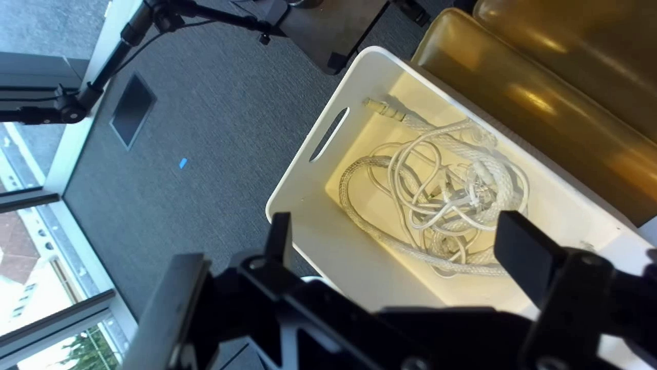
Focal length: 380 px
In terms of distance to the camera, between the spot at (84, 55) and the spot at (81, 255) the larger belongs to the spot at (81, 255).
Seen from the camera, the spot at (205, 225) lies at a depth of 2.0 m.
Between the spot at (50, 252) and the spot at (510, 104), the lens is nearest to the spot at (510, 104).
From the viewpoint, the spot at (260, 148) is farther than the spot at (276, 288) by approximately 1.6 m.
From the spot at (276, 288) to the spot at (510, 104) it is 0.5 m.
